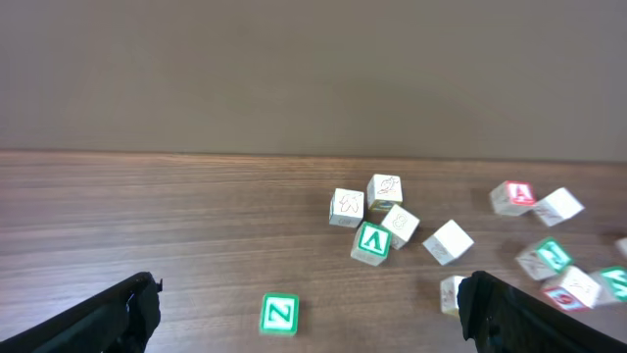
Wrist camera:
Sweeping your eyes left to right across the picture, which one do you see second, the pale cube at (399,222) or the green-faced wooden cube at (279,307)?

the pale cube

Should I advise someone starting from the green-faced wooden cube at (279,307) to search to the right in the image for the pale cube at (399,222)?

yes

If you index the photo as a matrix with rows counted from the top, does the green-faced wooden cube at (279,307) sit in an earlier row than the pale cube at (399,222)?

no

